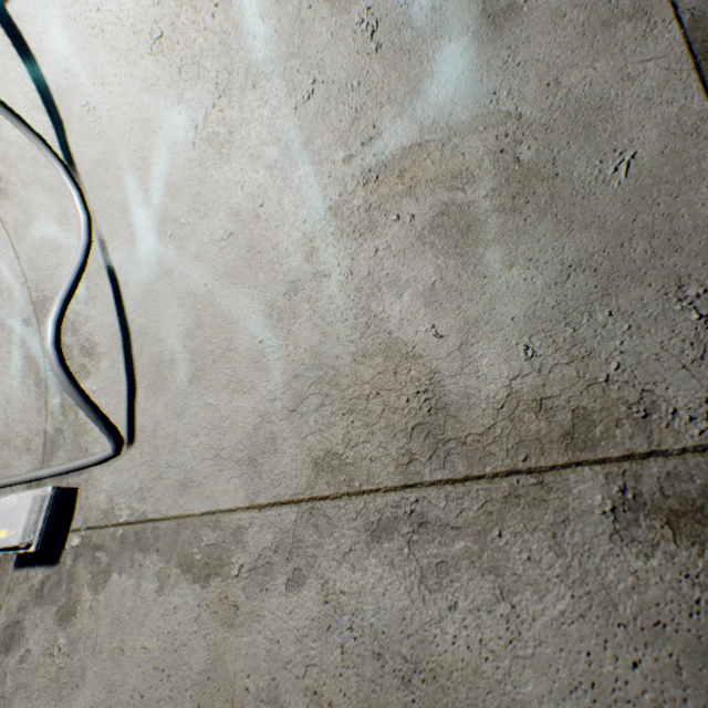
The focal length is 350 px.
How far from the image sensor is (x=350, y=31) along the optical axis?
1.05m

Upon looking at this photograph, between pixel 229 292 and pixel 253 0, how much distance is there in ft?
2.99

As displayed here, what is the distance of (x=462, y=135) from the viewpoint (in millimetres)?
976

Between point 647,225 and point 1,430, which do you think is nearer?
point 647,225

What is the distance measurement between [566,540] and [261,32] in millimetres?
1620

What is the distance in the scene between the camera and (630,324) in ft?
2.54

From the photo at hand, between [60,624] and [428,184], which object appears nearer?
[428,184]

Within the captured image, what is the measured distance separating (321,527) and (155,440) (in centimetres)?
77

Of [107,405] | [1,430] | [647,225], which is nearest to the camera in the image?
[647,225]

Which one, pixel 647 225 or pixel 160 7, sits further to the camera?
pixel 160 7

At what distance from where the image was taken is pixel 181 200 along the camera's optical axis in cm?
134

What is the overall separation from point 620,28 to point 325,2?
80 cm

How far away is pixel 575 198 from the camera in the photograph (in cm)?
86

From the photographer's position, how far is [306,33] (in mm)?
1091

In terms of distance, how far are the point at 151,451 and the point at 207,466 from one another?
0.97 feet

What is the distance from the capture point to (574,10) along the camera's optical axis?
870 mm

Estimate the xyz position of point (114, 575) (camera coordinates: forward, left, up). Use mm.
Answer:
(1169, 791, -732)

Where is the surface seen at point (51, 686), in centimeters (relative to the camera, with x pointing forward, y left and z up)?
(107, 92, -101)

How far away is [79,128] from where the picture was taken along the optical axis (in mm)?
1419

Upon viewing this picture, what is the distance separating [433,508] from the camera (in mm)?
823

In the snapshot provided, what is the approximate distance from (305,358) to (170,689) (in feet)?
3.03

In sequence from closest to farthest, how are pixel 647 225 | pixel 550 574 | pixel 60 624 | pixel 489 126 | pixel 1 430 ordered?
pixel 550 574 < pixel 647 225 < pixel 489 126 < pixel 60 624 < pixel 1 430

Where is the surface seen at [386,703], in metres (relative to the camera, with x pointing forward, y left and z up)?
(0.70, -0.06, -0.69)
